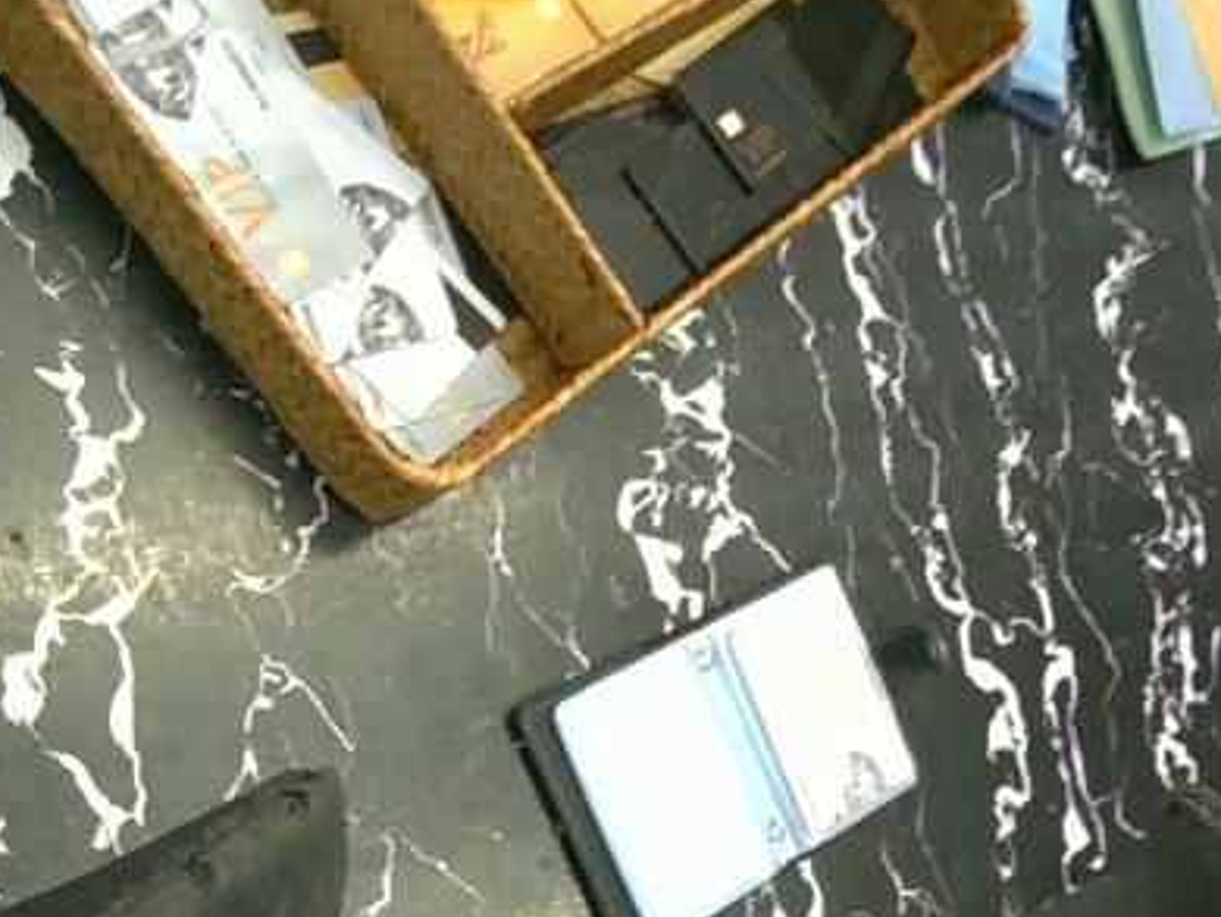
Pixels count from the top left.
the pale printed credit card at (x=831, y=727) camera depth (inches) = 21.2
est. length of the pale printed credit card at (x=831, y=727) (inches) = 3.7
